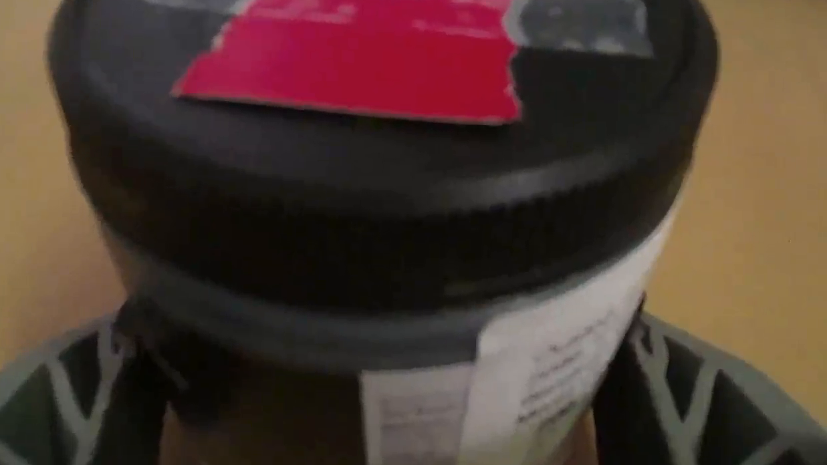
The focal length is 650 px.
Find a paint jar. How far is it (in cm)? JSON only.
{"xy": [380, 314], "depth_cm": 5.4}
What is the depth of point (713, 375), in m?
0.083
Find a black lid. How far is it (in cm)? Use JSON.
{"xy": [303, 208], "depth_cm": 4.8}
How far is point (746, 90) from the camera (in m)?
0.198
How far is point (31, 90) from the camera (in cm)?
19.2
